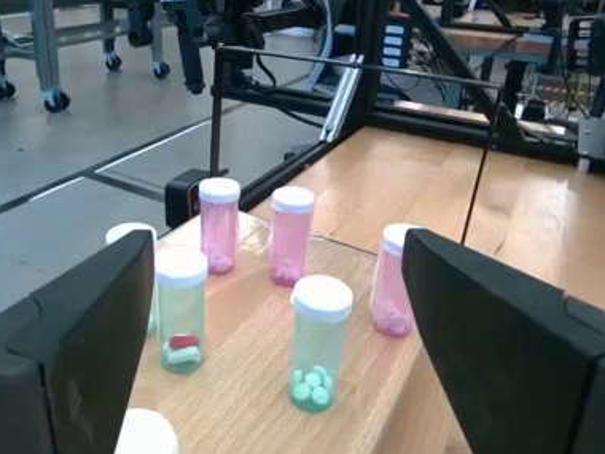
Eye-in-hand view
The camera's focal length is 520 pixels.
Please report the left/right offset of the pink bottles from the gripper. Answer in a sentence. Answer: To line the gripper up with the pink bottles, it needs to move 2.1 centimetres to the right.
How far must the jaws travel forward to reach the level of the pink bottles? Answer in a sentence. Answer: Looking down the gripper's axis, the fingertips are behind the pink bottles by 19.9 centimetres.
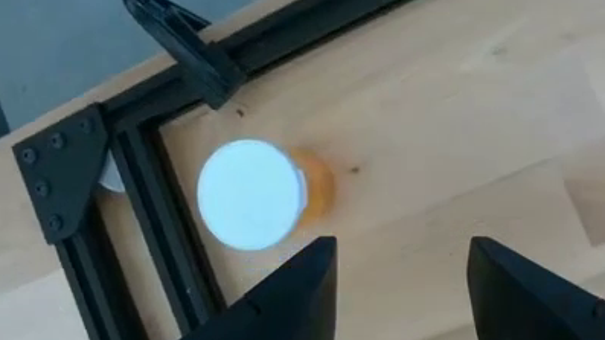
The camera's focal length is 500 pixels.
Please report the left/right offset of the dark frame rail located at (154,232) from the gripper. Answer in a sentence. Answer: To line the gripper up with the dark frame rail located at (154,232), it needs to move 11.8 centimetres to the left.
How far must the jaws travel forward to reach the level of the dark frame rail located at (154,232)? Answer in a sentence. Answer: Looking down the gripper's axis, the fingertips are behind the dark frame rail located at (154,232) by 14.0 centimetres.
